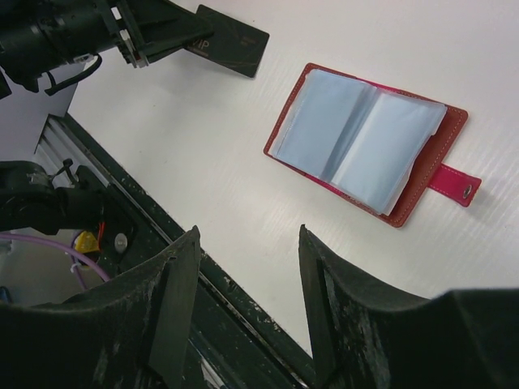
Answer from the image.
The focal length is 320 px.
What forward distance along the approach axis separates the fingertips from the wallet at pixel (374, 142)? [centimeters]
12.7 centimeters in the pointing direction.
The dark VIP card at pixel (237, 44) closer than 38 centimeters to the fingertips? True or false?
true
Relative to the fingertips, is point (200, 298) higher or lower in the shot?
Point (200, 298) is lower in the shot.
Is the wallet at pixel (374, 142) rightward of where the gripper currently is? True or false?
true
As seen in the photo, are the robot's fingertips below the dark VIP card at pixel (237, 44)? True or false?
True.
